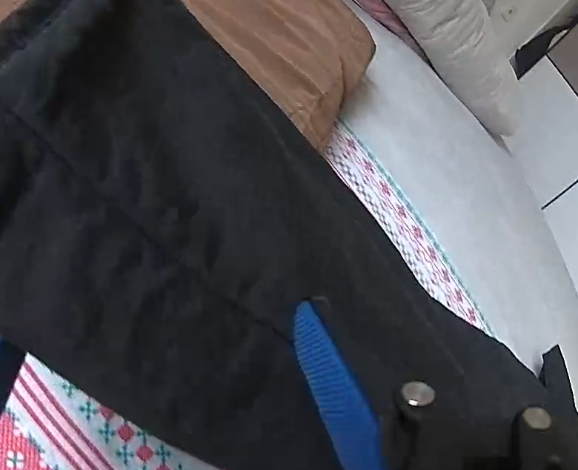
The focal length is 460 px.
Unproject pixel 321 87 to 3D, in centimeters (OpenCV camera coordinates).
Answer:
(2.9, -11.3, 34.6)

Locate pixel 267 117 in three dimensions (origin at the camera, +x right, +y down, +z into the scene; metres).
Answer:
(-0.007, -0.043, 0.165)

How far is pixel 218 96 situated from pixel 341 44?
393mm

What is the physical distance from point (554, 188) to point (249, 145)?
2451mm

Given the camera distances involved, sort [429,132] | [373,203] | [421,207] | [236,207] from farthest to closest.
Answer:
[429,132] > [421,207] > [373,203] > [236,207]

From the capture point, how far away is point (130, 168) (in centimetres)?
10.2

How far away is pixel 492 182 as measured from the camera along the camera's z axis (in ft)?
3.208

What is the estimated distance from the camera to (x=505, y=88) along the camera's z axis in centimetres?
128.8

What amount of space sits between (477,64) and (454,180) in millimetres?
691

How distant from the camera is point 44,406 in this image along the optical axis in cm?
13.3

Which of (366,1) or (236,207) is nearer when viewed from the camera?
(236,207)

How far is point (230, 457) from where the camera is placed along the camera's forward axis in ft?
0.388

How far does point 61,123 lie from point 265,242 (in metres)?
0.069

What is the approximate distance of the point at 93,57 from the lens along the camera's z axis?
0.323ft

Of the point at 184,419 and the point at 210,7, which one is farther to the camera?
the point at 210,7

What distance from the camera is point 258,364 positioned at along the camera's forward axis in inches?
4.84

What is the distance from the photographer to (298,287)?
5.71 inches

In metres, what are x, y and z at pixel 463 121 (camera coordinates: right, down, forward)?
(0.472, -0.275, 1.118)

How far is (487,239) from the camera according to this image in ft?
2.231

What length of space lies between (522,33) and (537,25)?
0.436 ft

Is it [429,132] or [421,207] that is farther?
[429,132]

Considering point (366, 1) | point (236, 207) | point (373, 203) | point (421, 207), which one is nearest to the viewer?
point (236, 207)

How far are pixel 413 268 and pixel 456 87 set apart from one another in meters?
1.022
